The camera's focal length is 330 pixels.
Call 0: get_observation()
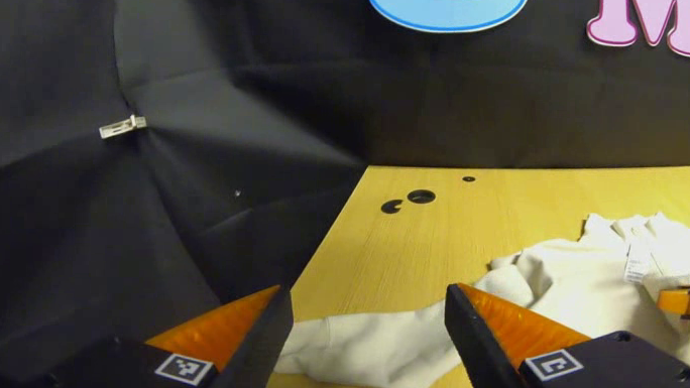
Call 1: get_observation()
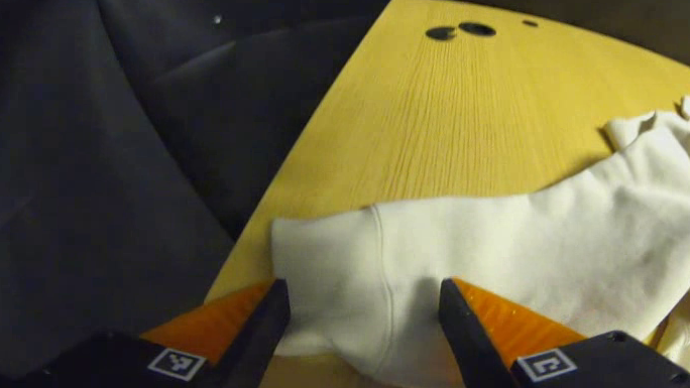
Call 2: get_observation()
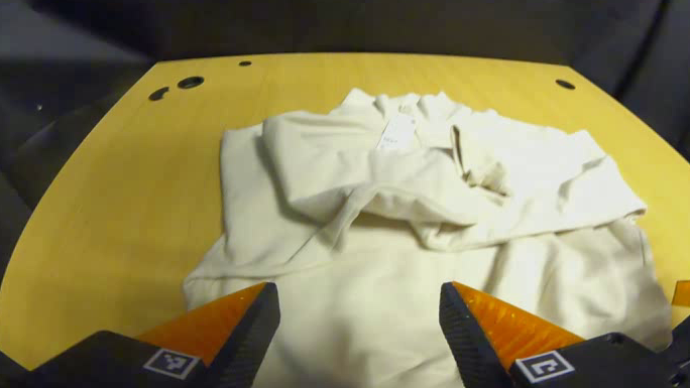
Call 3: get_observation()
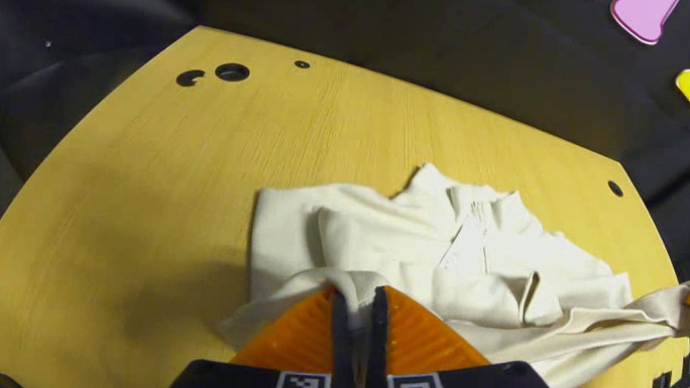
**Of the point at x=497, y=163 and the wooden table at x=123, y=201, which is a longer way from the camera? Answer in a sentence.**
Comparing the wooden table at x=123, y=201 and the point at x=497, y=163, the more distant object is the point at x=497, y=163.

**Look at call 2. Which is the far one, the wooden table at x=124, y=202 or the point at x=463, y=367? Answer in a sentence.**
Checking the wooden table at x=124, y=202 against the point at x=463, y=367, the farther from the camera turns out to be the wooden table at x=124, y=202.

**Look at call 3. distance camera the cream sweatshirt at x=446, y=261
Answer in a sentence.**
Judging by eye, the cream sweatshirt at x=446, y=261 is 12.5 inches from the camera.

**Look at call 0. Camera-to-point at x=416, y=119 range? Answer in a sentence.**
From where the picture was taken, the point at x=416, y=119 is about 24.3 inches away.

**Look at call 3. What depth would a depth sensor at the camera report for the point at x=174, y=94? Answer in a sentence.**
From the lens, the point at x=174, y=94 is about 15.5 inches away.

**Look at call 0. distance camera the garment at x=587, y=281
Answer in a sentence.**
Measured from the camera, the garment at x=587, y=281 is 12.5 inches away.

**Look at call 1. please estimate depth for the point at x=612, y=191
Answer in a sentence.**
The distance between the lens and the point at x=612, y=191 is 6.9 inches.

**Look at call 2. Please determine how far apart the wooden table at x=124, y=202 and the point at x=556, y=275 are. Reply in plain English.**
Straight-line distance, the wooden table at x=124, y=202 to the point at x=556, y=275: 18.4 inches.

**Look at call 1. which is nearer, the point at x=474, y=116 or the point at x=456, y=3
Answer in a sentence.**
Comparing the point at x=474, y=116 with the point at x=456, y=3, the nearer to the camera is the point at x=474, y=116.

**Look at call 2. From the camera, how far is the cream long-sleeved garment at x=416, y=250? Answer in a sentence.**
Judging by eye, the cream long-sleeved garment at x=416, y=250 is 11.5 inches from the camera.

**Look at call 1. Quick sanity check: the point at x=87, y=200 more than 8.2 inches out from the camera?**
yes

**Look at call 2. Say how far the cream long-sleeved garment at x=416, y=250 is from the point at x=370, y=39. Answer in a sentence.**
Taking depth into account, the cream long-sleeved garment at x=416, y=250 and the point at x=370, y=39 are 21.2 inches apart.

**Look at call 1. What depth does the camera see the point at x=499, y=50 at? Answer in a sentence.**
The estimated depth of the point at x=499, y=50 from the camera is 13.4 inches.

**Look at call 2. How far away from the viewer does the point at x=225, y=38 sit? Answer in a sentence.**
The point at x=225, y=38 sits 22.8 inches from the camera.

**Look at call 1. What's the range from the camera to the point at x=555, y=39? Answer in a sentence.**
The distance from the camera to the point at x=555, y=39 is 14.3 inches.

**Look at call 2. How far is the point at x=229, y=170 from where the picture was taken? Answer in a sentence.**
The distance from the camera to the point at x=229, y=170 is 14.2 inches.

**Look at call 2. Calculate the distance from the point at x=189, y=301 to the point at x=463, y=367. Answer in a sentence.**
The segment joining the point at x=189, y=301 and the point at x=463, y=367 has a length of 9.1 inches.

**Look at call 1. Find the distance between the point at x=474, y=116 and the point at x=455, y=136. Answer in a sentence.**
The point at x=474, y=116 and the point at x=455, y=136 sit about 1.5 inches from each other.

